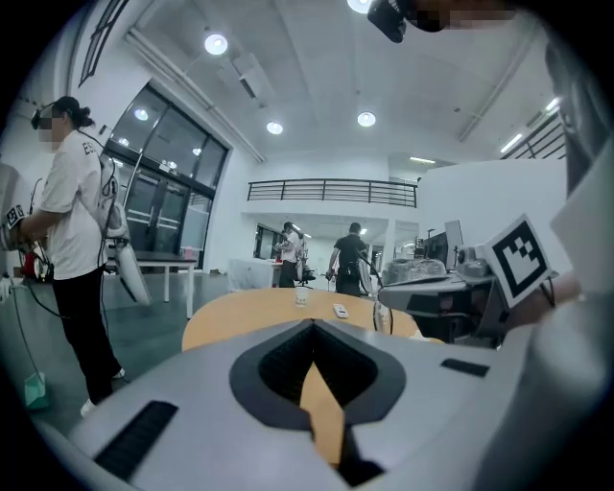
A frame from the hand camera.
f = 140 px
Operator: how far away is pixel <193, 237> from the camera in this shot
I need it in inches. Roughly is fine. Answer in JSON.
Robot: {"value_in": 142}
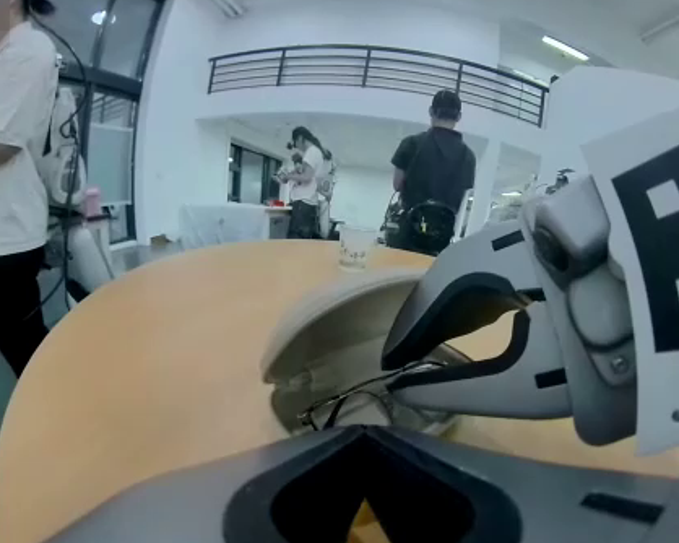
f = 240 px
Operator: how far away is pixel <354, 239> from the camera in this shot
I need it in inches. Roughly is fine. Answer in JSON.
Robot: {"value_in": 19}
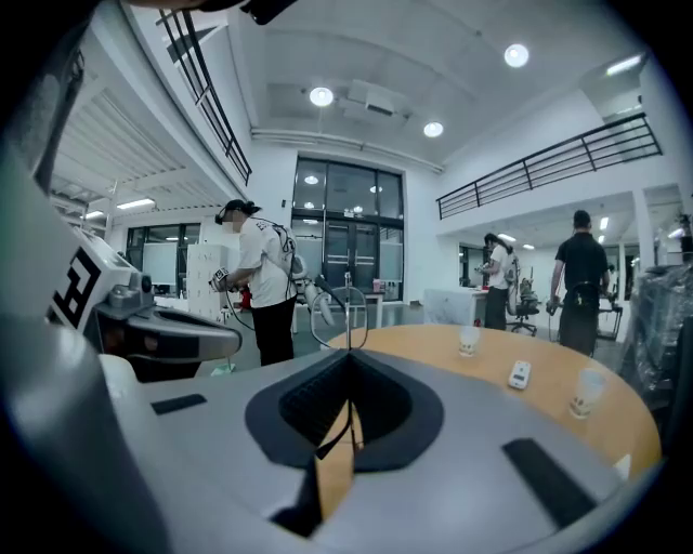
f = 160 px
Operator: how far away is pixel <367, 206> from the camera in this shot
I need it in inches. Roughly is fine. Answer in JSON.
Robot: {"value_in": 185}
